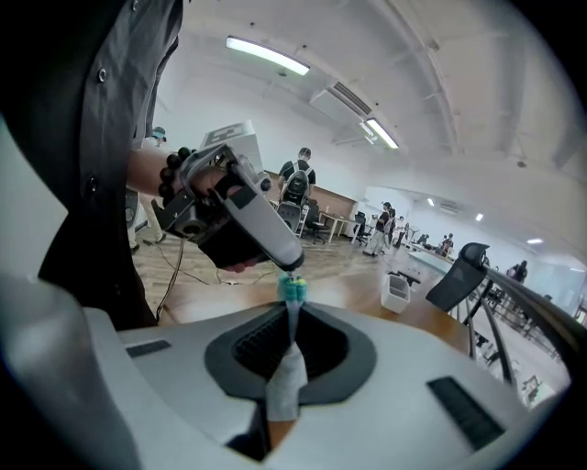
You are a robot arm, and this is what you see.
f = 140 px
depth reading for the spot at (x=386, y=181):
3.67 meters
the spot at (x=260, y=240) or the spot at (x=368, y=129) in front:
the spot at (x=260, y=240)
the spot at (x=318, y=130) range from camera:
3.09 meters
